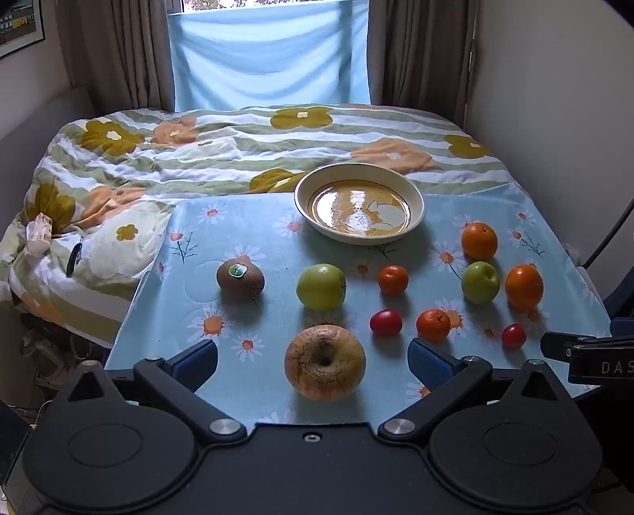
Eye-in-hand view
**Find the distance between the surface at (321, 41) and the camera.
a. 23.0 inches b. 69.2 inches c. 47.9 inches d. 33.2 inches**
c. 47.9 inches

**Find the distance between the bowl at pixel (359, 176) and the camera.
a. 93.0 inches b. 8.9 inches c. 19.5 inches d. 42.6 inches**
c. 19.5 inches

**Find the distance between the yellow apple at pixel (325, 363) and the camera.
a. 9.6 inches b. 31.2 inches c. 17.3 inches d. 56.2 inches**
a. 9.6 inches

